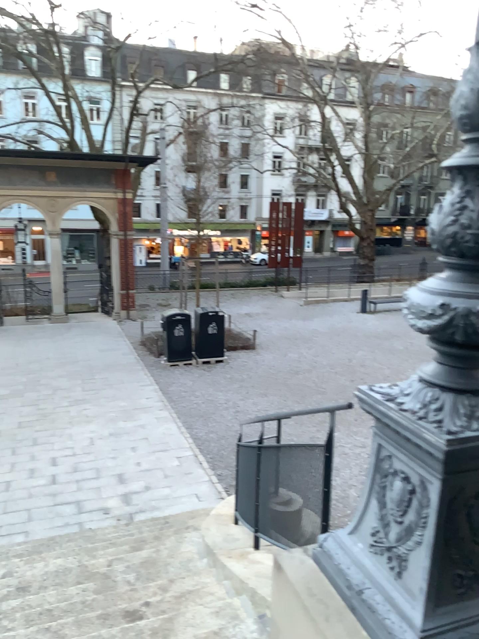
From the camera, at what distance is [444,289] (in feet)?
5.17

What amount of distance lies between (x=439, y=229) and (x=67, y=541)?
4681mm

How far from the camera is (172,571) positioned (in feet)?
12.0

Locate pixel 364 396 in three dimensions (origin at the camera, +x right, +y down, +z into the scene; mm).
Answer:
(455, 305, 1904)

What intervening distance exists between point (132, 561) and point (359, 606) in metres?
2.72

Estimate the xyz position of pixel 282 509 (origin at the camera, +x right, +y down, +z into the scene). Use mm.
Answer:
(263, 1190, 3188)

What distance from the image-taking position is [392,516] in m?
1.82

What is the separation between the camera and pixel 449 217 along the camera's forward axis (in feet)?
5.22

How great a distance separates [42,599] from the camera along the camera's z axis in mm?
3340

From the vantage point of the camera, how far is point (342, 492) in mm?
2898

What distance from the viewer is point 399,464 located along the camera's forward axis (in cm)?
176

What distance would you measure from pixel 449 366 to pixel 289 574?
1.06 m

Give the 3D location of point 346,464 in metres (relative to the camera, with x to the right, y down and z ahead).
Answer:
(0.71, 0.99, 3.43)

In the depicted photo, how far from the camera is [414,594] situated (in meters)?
1.64

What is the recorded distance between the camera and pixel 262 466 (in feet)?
11.8
